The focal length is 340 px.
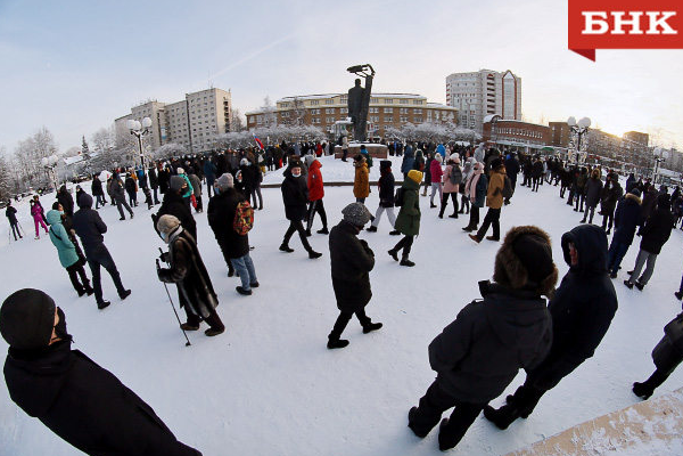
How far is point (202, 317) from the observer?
400cm

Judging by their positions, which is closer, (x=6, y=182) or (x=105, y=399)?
(x=105, y=399)

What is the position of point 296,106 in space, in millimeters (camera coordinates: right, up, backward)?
(-9562, 25935, -72103)

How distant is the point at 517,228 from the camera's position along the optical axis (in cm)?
195

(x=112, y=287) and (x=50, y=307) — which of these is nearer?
(x=50, y=307)

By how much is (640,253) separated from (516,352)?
17.1 ft

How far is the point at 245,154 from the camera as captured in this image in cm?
1624

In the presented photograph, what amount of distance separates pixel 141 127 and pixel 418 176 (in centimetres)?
1686

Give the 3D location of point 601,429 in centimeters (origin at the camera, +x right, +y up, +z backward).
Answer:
(134, -104, -173)

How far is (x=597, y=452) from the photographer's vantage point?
164cm

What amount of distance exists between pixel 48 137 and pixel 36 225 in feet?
258

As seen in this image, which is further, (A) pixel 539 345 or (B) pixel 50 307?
(A) pixel 539 345

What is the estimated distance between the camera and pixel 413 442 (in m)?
2.54

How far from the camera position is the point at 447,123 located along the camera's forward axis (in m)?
79.3

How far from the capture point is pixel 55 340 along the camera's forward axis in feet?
5.01

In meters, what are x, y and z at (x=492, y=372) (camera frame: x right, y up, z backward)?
(0.87, -0.83, -1.93)

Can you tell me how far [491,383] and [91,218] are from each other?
566 cm

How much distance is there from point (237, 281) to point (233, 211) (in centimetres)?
151

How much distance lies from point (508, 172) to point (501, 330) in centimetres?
1144

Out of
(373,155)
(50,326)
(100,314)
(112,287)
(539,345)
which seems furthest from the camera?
(373,155)

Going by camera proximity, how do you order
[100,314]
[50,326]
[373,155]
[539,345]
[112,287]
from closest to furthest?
[50,326]
[539,345]
[100,314]
[112,287]
[373,155]

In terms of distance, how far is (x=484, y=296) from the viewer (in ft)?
6.29

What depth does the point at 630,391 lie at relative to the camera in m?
3.05
